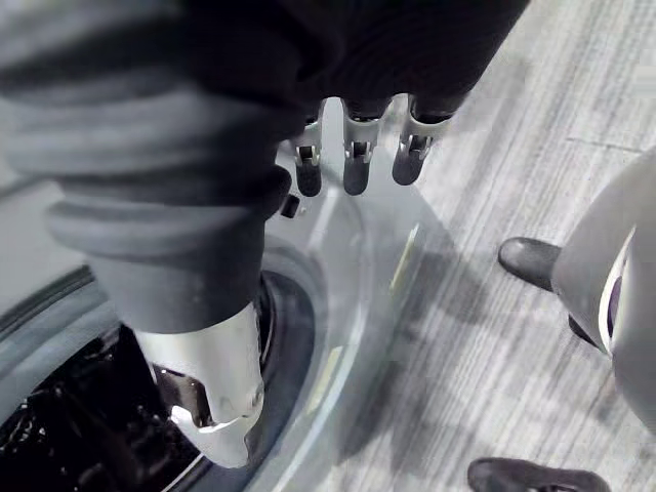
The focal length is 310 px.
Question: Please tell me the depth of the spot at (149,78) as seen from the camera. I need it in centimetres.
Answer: Around 4.1 cm

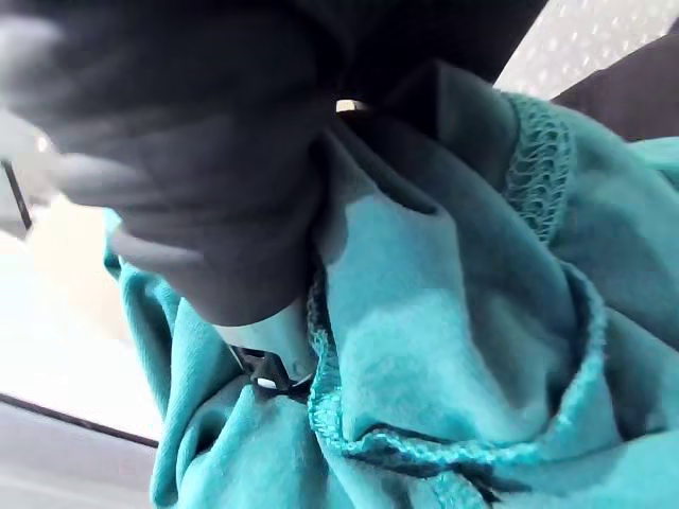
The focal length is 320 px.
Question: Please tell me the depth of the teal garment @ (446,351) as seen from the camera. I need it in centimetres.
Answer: Around 6.0 cm

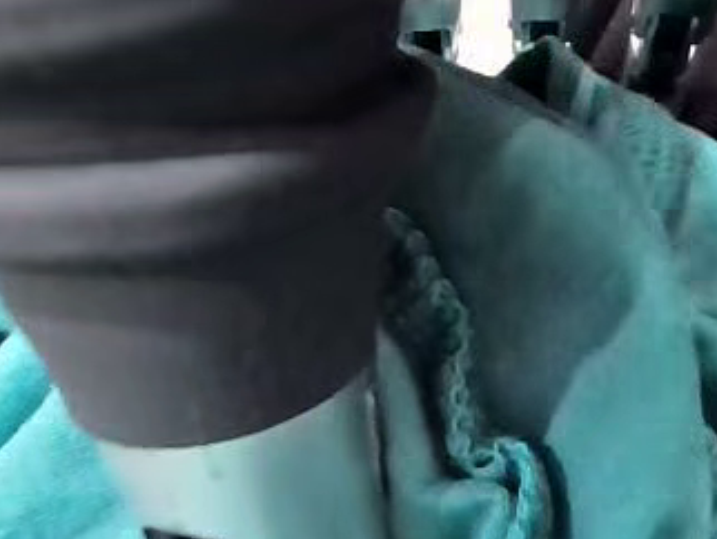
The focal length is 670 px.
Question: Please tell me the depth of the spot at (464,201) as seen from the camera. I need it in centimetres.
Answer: Around 8.7 cm

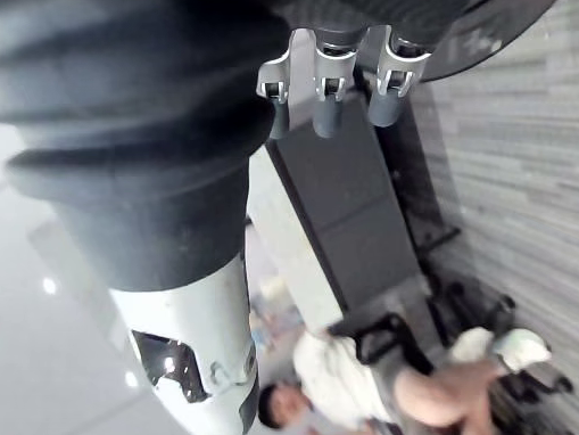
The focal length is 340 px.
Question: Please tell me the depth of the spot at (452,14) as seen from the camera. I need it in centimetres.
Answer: Around 7.0 cm

